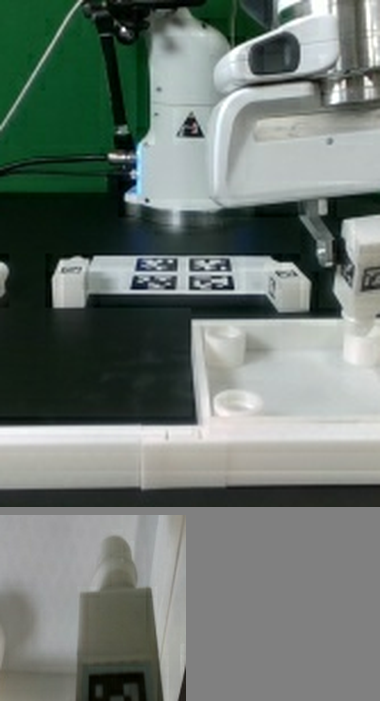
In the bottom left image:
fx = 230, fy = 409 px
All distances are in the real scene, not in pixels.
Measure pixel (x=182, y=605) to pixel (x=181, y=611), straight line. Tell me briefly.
The distance from pixel (x=182, y=605) to pixel (x=181, y=611) is 0.003 meters.
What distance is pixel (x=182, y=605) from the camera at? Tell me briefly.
The picture puts pixel (x=182, y=605) at a depth of 0.155 meters.
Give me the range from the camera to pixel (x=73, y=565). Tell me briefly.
The picture puts pixel (x=73, y=565) at a depth of 0.173 meters.
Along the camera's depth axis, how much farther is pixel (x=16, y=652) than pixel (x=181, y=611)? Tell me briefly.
Relative to pixel (x=181, y=611), pixel (x=16, y=652) is further back by 0.035 meters.
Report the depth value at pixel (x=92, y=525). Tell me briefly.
The camera's distance to pixel (x=92, y=525) comes out to 0.165 meters.
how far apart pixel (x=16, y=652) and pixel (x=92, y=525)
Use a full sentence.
A straight line from pixel (x=16, y=652) to pixel (x=92, y=525) would be 0.088 meters long.
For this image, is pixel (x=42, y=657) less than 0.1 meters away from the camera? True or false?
False.
